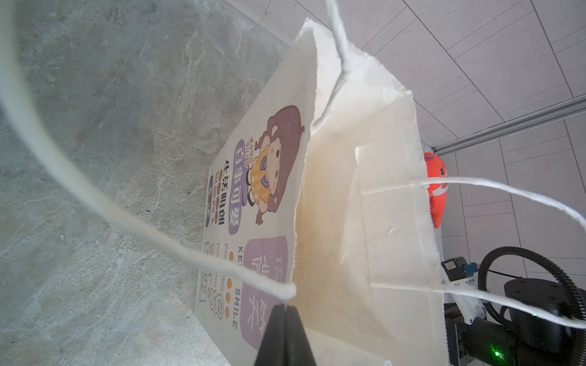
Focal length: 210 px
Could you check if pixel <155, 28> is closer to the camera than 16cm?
No
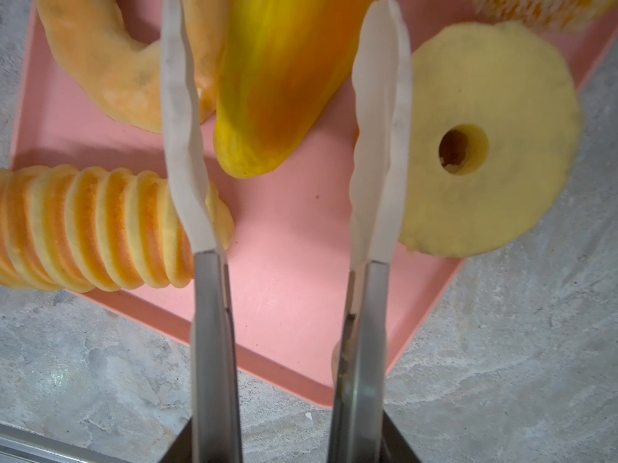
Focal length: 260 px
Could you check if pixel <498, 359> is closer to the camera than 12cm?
No
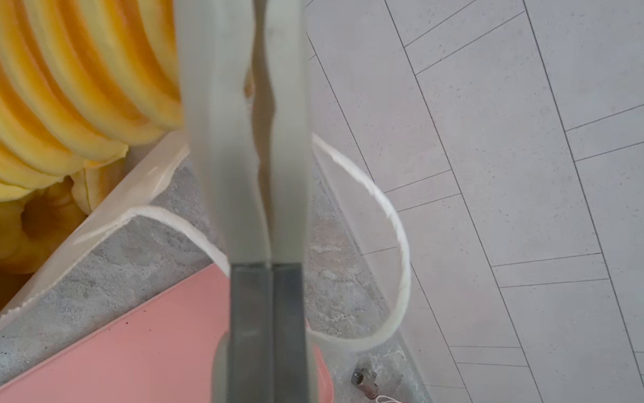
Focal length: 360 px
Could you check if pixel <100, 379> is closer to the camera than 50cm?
Yes
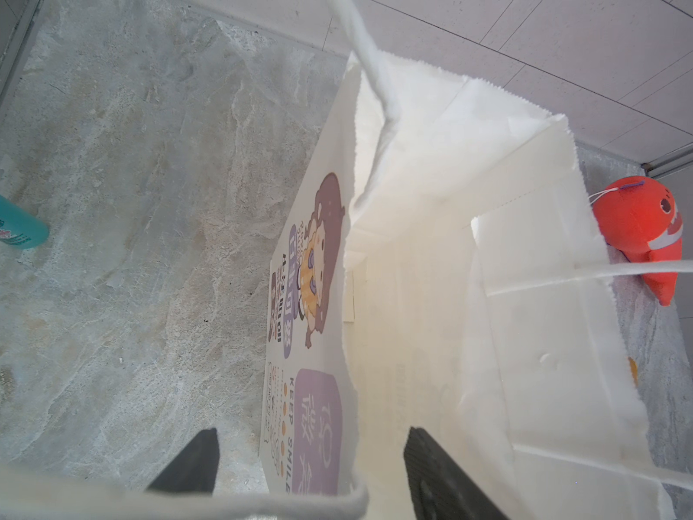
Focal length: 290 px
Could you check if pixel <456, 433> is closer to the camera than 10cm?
No
